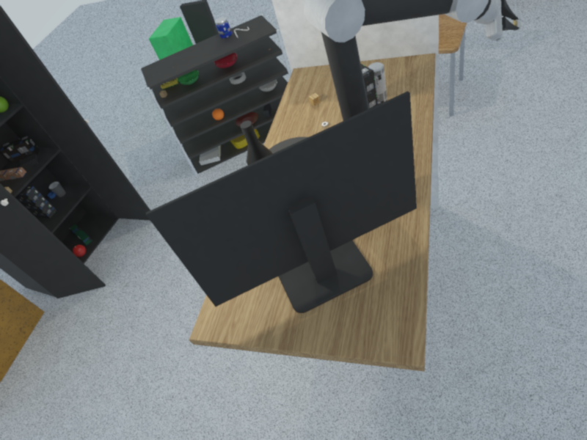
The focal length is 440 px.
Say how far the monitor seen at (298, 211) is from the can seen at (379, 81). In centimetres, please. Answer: 77cm
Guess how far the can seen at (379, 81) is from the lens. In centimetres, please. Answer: 147cm
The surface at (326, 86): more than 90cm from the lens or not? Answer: yes
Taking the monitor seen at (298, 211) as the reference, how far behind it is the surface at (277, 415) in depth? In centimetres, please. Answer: 90cm
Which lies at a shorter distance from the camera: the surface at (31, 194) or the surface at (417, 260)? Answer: the surface at (417, 260)
